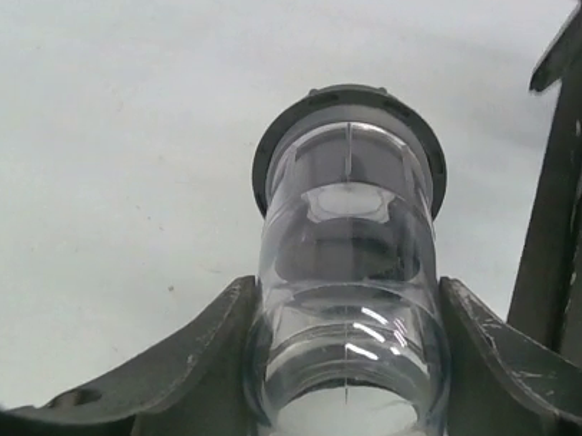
### how far apart the spot at pixel (20, 379) and the spot at pixel (569, 2)
[meters]
Measured in 3D, the distance from the spot at pixel (20, 379) to the spot at pixel (569, 2) is 0.678 metres.

### how far apart the spot at pixel (10, 201) and the spot at pixel (361, 317)
[meters]
Measured in 3D, the distance from the spot at pixel (10, 201) to the spot at pixel (361, 317) is 0.460 metres.

### how far apart the spot at pixel (254, 115) and the spot at pixel (419, 240)
[meters]
Measured in 3D, the distance from the spot at pixel (254, 115) to the spot at pixel (419, 240) is 0.423 metres.

### What's the depth to the spot at pixel (419, 240)? [meters]
The camera is separated from the spot at pixel (419, 240) by 0.141 metres.

### Am I right that the spot at pixel (10, 201) is closer to the camera than the spot at pixel (20, 379), or not?
no

### For the spot at pixel (222, 336) and the spot at pixel (569, 2), whose distance to the camera is larger?
Between the spot at pixel (222, 336) and the spot at pixel (569, 2), the one lying at greater depth is the spot at pixel (569, 2).

### Report the depth value at the spot at pixel (361, 317). [meters]
The distance from the camera to the spot at pixel (361, 317) comes out to 0.116 metres.

### Work out how far the spot at pixel (254, 115) is from the camera's viewpoint. [meters]
From where the picture was taken, the spot at pixel (254, 115) is about 0.546 metres away.

